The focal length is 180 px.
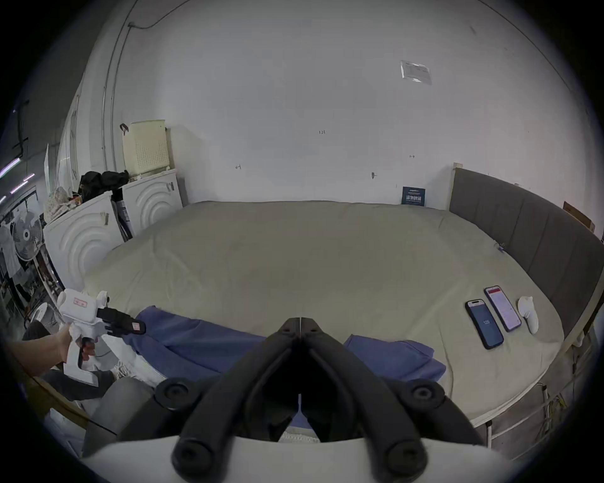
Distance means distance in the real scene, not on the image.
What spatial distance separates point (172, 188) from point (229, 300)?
4.492ft

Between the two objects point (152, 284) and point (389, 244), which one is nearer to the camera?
point (152, 284)

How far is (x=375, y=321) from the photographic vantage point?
0.33 metres

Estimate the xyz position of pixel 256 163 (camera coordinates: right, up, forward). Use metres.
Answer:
(-0.327, 0.567, 1.198)

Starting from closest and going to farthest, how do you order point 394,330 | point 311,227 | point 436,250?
point 394,330, point 436,250, point 311,227

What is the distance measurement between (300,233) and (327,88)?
3.204 ft

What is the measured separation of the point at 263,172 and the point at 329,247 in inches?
34.94

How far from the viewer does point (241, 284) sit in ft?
1.48

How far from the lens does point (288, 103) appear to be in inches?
37.76

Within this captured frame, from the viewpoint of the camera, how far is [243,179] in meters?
1.27

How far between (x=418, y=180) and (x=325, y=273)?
3.426 ft

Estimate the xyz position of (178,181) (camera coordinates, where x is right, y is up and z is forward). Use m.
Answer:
(-1.180, 0.575, 1.393)

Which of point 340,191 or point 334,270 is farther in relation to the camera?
point 340,191

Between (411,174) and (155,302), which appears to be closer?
(155,302)

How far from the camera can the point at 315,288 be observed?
1.423 ft

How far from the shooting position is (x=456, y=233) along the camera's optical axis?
62.7 centimetres

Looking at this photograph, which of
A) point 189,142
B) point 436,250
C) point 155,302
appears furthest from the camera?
point 189,142

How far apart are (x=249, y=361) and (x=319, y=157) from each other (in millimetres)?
1213

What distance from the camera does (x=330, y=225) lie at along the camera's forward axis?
778 millimetres

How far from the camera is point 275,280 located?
464 millimetres

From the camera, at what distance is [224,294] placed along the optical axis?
0.42 metres

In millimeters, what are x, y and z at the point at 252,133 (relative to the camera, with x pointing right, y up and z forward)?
(-352, 771, 1097)

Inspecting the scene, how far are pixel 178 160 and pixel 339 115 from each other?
1.42 meters
